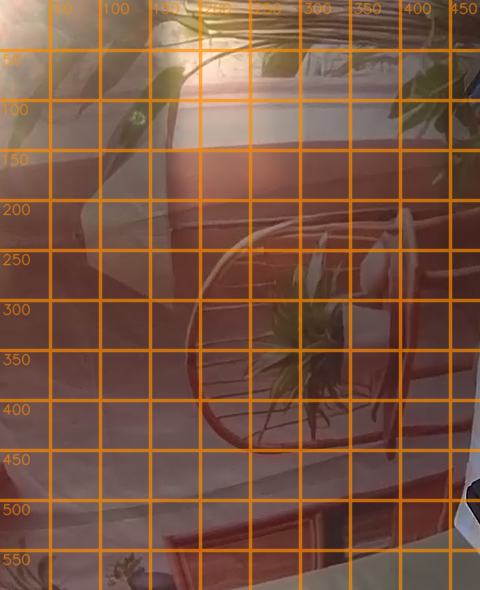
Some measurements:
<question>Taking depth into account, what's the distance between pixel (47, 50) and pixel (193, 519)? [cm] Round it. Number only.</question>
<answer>79</answer>
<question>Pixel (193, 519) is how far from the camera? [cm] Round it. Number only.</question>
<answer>97</answer>
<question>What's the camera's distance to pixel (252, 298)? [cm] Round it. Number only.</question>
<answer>85</answer>
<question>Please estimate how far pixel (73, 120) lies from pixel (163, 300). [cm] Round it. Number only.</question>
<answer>28</answer>
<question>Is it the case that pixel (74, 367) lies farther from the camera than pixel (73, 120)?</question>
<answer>Yes.</answer>
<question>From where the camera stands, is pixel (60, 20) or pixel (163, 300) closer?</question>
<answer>pixel (60, 20)</answer>
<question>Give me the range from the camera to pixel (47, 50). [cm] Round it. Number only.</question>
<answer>67</answer>
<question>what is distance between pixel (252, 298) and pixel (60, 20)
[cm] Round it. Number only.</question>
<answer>48</answer>
